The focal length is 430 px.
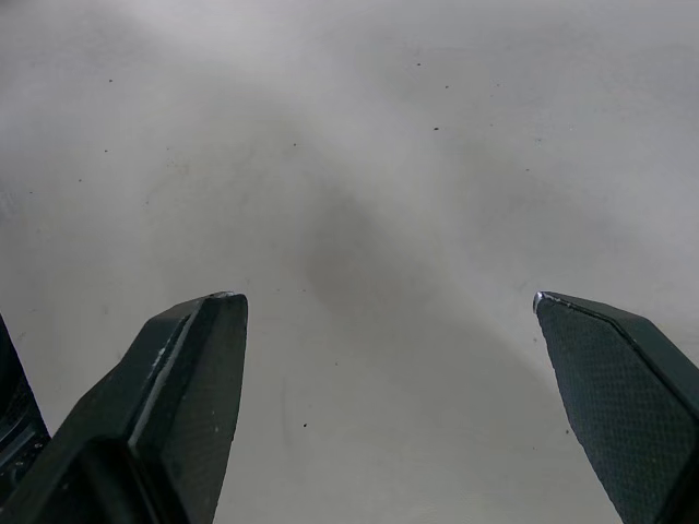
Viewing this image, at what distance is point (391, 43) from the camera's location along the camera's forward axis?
188 mm

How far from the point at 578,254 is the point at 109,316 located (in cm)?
16.8

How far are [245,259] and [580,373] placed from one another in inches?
4.52

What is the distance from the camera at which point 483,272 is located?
0.432ft

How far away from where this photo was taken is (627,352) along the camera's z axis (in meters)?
0.07

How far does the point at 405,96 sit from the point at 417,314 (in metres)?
0.09

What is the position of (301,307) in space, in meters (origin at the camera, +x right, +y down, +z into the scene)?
(-0.015, 0.015, 0.141)

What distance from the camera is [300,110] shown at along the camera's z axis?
0.611ft

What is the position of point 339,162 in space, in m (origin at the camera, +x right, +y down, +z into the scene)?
(-0.004, -0.039, 0.167)

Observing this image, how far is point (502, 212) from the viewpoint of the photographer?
0.458 feet

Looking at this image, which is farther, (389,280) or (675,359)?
(389,280)

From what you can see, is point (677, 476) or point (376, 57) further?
point (376, 57)

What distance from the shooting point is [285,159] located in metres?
0.18

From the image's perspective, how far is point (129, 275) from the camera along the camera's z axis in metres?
0.17

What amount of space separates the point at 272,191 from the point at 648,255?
12.9 centimetres

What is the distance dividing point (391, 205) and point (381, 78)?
6.5 centimetres

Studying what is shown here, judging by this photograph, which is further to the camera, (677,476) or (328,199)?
(328,199)

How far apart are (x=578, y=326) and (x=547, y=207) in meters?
0.07

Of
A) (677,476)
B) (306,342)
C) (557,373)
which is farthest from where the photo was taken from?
(306,342)

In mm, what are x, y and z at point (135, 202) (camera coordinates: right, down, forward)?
(-96, -27, 192)

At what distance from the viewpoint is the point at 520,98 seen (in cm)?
15.7

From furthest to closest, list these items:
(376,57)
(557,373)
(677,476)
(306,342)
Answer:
(376,57), (306,342), (557,373), (677,476)

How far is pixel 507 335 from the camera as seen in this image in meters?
0.12
